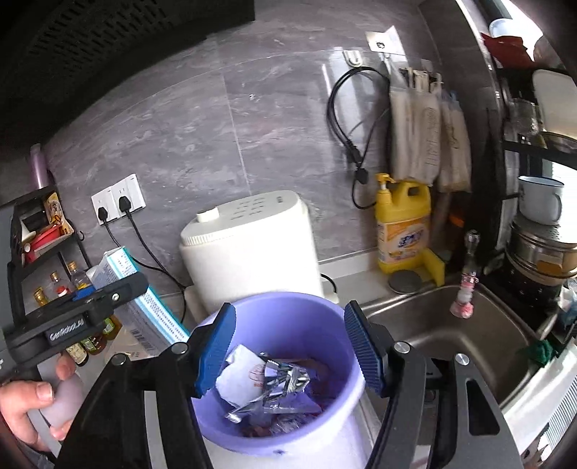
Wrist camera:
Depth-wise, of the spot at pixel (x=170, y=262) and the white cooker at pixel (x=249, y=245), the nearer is the white cooker at pixel (x=249, y=245).
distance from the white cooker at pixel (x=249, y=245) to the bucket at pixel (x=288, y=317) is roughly 0.106 metres
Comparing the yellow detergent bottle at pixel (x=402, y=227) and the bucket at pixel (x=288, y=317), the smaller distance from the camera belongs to the bucket.
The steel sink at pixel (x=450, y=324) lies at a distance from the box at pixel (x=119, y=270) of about 0.651 metres.
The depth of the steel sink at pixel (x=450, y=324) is 0.430 metres.
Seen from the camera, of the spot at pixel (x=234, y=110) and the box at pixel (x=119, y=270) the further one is the spot at pixel (x=234, y=110).
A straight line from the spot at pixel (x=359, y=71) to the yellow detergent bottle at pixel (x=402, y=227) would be 0.375 metres long.
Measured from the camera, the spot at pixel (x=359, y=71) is 0.362 metres away.
